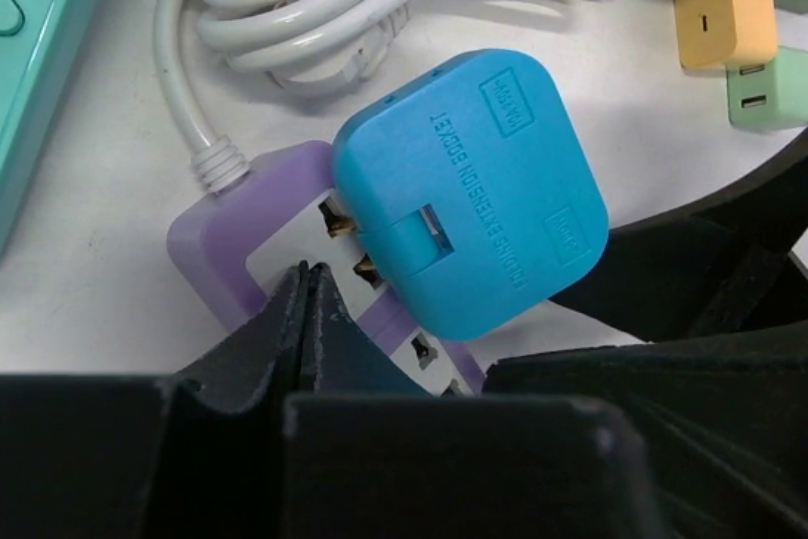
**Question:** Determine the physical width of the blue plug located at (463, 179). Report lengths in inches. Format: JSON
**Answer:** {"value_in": 2.3}

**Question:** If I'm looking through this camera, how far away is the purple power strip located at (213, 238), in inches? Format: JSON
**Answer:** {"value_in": 5.6}

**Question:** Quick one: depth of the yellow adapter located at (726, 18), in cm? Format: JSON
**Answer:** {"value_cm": 27.4}

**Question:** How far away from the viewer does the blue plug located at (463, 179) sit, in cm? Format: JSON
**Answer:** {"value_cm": 14.2}

